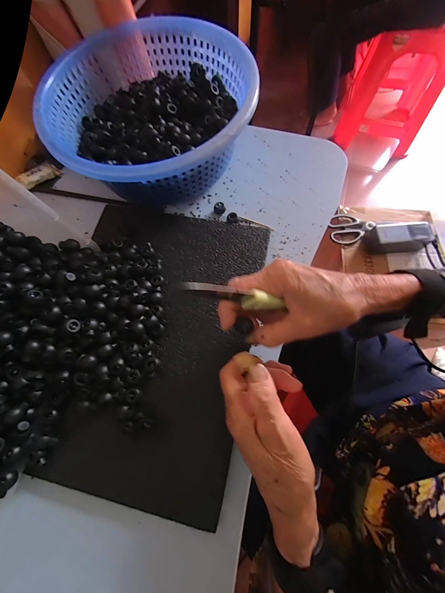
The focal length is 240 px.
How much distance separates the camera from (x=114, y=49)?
360 mm

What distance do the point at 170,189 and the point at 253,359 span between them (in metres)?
0.237

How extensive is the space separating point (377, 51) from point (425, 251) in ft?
3.856

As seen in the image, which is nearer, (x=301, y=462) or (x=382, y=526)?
(x=301, y=462)

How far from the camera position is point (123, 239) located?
1.081 ft

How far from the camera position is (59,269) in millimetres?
284

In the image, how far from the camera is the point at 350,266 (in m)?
0.589

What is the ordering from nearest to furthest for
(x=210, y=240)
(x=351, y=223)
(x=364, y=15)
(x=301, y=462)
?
(x=301, y=462), (x=210, y=240), (x=351, y=223), (x=364, y=15)

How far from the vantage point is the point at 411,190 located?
165.9 centimetres

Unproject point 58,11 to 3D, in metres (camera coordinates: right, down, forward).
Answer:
(-0.221, -0.386, 0.330)

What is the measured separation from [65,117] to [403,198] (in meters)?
1.994

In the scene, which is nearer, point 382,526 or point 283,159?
point 382,526

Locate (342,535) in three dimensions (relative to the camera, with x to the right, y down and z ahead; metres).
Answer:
(0.129, 0.257, 0.262)

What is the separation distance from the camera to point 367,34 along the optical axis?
111.4 cm

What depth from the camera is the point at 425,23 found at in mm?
1568

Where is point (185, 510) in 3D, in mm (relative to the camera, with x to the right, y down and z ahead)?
(-35, 201, 229)

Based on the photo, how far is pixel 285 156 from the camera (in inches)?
15.40

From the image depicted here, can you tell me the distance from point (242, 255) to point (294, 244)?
3.00 inches

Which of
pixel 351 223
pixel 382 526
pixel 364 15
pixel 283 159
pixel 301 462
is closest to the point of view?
pixel 301 462

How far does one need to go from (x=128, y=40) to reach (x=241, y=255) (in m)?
0.361

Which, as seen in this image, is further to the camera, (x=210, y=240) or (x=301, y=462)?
(x=210, y=240)

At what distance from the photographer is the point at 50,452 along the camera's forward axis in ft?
0.814

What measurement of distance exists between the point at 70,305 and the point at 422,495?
0.365 metres
